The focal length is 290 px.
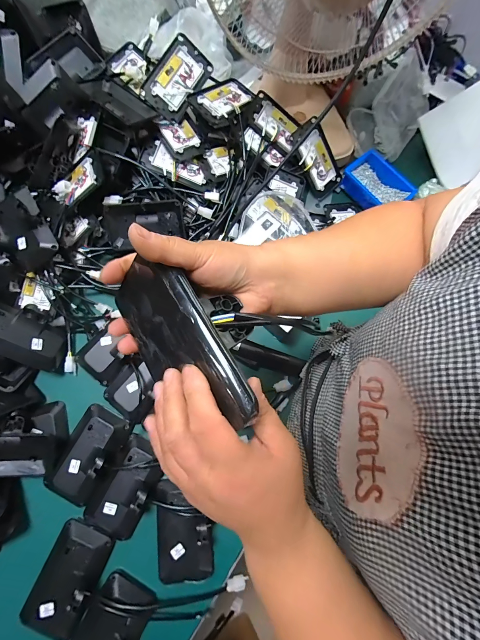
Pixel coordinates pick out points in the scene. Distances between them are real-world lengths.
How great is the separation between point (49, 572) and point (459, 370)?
66.0 centimetres

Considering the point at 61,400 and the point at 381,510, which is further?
the point at 61,400

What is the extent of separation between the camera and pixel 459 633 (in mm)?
156

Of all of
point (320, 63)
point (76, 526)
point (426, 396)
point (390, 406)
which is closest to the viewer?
point (426, 396)

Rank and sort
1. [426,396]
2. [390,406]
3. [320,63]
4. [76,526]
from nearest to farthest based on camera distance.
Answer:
1. [426,396]
2. [390,406]
3. [76,526]
4. [320,63]

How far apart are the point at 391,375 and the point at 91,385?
1.784ft

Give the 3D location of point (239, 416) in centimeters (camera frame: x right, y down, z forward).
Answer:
(0.0, 6.5, 19.3)

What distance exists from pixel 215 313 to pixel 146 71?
65.1cm

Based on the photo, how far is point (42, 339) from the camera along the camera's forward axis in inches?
21.05

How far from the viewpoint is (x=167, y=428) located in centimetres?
19.3

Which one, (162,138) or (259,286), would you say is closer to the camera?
(259,286)

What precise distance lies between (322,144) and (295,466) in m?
0.69

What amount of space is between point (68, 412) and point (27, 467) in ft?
0.35

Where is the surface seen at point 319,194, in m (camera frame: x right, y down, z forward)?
(0.194, -0.306, 0.693)

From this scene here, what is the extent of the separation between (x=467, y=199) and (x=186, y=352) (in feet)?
0.91

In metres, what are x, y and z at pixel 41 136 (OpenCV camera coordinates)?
(-0.411, -0.380, 0.590)

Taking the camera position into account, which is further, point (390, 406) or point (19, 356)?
point (19, 356)

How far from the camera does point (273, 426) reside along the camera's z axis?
0.707 ft

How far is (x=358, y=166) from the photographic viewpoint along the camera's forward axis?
0.68m

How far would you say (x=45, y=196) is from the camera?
0.59m

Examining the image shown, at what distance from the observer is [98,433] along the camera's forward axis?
526 mm

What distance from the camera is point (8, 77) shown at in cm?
54.0

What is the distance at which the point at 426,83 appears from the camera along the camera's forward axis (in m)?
0.74
